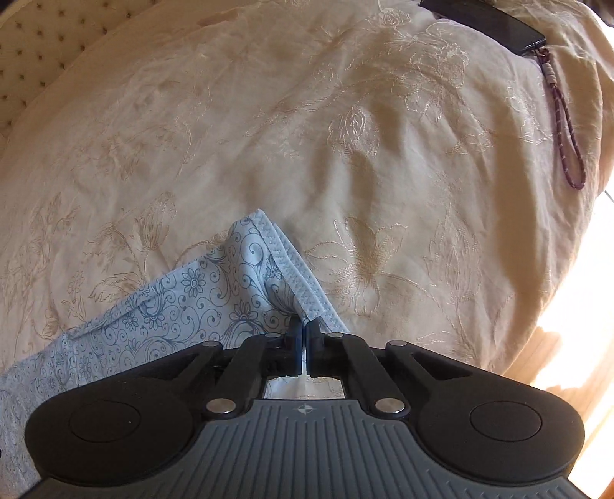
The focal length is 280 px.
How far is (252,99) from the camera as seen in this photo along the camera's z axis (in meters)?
0.29

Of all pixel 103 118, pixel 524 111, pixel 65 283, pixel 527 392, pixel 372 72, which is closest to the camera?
pixel 527 392

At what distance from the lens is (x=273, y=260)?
16.1cm

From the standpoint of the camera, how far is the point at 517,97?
0.523 feet

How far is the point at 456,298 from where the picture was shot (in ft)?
0.59

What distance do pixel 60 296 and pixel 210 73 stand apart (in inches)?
14.10

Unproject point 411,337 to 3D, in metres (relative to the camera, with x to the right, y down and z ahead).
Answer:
(0.071, 0.053, 0.175)

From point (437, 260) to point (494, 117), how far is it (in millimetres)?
127

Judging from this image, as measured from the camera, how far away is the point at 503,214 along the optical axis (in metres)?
0.18

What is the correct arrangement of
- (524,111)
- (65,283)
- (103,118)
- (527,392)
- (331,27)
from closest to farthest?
(527,392) < (524,111) < (65,283) < (331,27) < (103,118)

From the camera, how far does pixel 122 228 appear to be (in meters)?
0.24

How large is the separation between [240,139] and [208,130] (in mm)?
63

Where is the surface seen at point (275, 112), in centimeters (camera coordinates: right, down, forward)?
(-2.9, -14.4, 25.7)

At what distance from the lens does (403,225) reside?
185 millimetres

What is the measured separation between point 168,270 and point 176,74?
37.4 centimetres

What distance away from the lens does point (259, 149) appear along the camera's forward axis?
23.6cm

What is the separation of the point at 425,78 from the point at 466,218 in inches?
4.68

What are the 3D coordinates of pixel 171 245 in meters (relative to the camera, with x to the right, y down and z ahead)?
(-0.109, -0.010, 0.217)

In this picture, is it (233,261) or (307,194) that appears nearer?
(233,261)

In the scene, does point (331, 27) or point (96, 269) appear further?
point (331, 27)

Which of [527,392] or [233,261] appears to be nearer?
[527,392]

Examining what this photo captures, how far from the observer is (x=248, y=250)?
0.16 m

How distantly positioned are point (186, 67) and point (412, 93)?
0.38m
